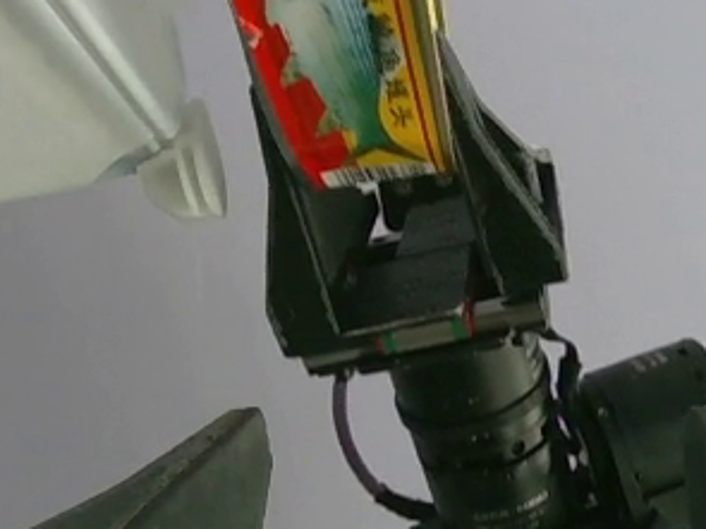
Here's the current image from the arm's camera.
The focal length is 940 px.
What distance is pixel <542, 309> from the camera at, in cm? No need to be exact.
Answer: 29 cm
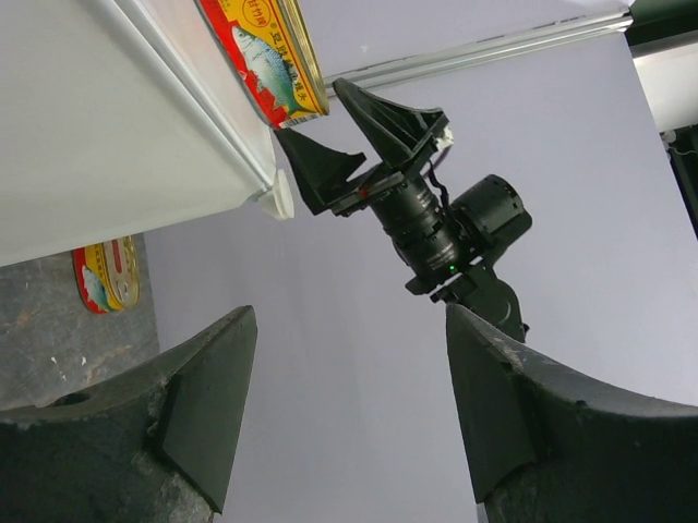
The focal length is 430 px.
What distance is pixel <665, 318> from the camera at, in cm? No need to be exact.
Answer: 71 cm
